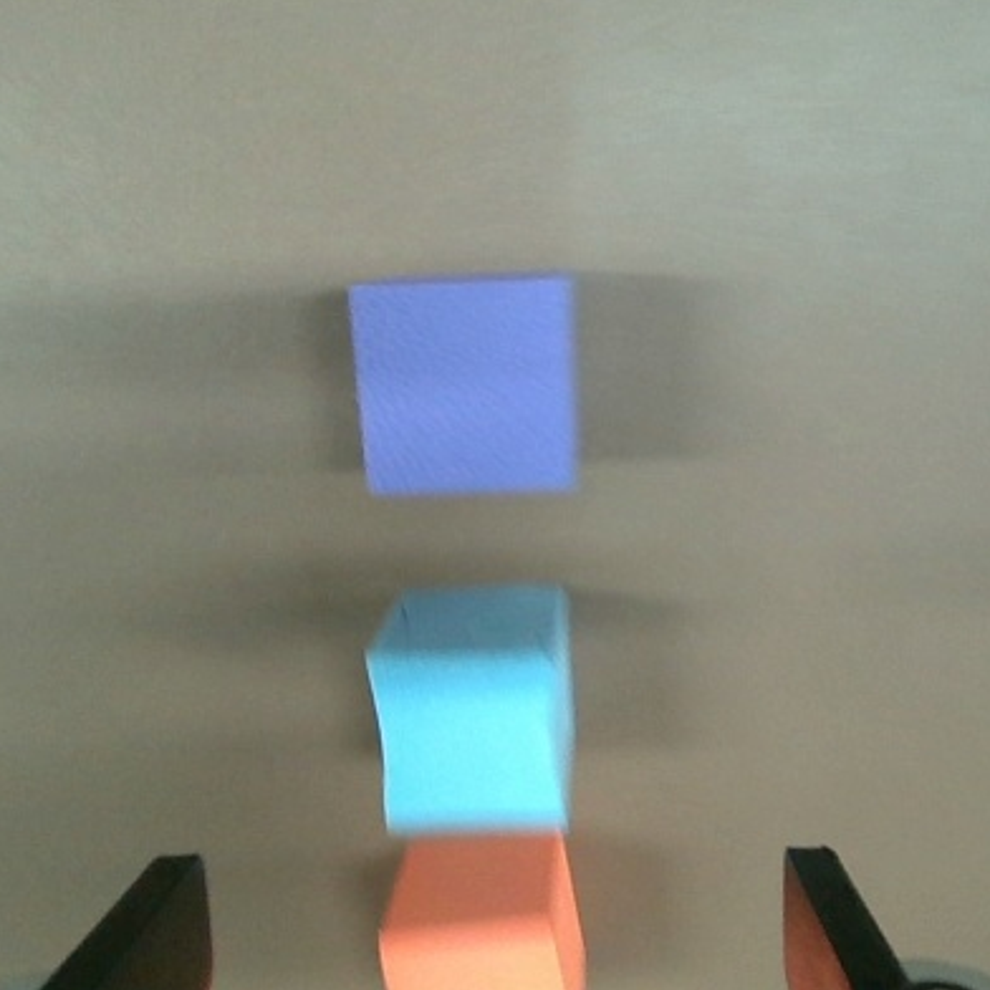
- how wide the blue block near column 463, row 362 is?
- About 6.2 centimetres.
